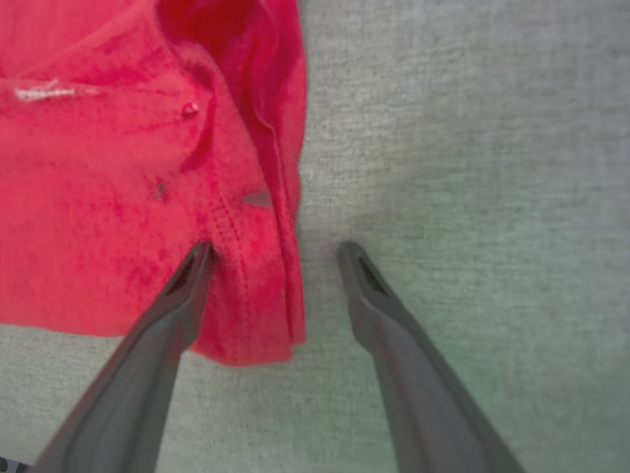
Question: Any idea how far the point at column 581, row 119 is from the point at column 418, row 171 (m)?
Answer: 0.042m

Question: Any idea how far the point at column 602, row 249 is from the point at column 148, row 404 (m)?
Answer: 0.117m

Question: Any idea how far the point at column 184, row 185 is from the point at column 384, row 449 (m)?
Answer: 0.107m

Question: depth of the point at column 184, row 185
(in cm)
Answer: 9.8cm

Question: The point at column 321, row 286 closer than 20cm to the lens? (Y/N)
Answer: Y

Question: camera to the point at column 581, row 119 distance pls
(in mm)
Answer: 89mm

